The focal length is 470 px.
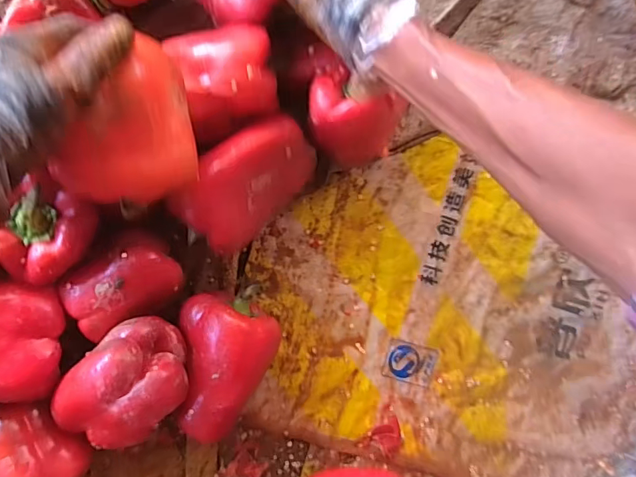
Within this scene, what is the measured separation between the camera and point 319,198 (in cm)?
46.2

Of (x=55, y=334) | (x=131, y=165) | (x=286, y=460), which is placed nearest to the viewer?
(x=131, y=165)

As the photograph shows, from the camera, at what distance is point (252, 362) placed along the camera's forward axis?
358 mm

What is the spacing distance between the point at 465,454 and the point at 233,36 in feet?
1.491

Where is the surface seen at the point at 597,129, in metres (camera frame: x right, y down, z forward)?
(0.131, -0.050, 0.250)

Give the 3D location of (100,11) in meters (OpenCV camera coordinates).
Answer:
(-0.174, -0.177, 0.378)

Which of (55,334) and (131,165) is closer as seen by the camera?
(131,165)

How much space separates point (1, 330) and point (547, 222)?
1.221 feet

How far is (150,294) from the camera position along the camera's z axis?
36.5cm

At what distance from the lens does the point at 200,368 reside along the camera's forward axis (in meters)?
0.367

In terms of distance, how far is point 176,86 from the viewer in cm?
31.0

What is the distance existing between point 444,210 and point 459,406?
0.202m

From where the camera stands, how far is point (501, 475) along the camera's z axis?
50.2 centimetres

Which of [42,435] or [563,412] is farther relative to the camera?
[563,412]

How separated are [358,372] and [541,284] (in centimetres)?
21.1

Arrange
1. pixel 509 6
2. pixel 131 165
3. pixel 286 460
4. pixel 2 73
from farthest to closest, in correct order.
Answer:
pixel 509 6 > pixel 286 460 > pixel 131 165 > pixel 2 73

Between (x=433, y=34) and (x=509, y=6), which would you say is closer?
(x=433, y=34)

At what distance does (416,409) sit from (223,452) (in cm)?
20.2

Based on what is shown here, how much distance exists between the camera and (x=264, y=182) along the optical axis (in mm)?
392

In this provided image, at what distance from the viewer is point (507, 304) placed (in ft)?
1.658

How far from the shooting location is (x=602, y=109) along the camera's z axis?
253mm

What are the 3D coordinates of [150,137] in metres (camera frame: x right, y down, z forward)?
(-0.108, -0.063, 0.300)

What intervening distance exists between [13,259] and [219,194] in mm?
162
